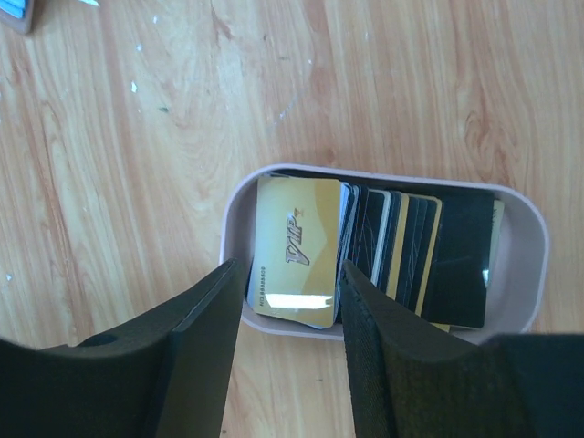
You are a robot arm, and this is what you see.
Operator: Depth reading at point [65, 253]?
Robot: It's 28.3 centimeters away.
Operator: Please give distance of point [317, 223] from point [182, 74].
Robot: Roughly 13.8 centimeters.
Operator: Say the depth of point [317, 223].
Robot: I'd estimate 22.8 centimeters.
Operator: Depth comparison between point [203, 83] and point [395, 352]: which is farther?
Robot: Point [203, 83] is more distant.
Operator: Depth to point [511, 233], please.
Robot: Estimated at 25.0 centimeters.
Operator: Measure how far point [203, 83] and point [395, 352] are from each other.
Robot: About 24.3 centimeters.
Operator: Report the depth value at point [32, 296].
Robot: 28.8 centimeters, roughly.
Operator: how far is point [511, 233] from point [65, 253] in real life
Robot: Around 30.6 centimeters, point to point.
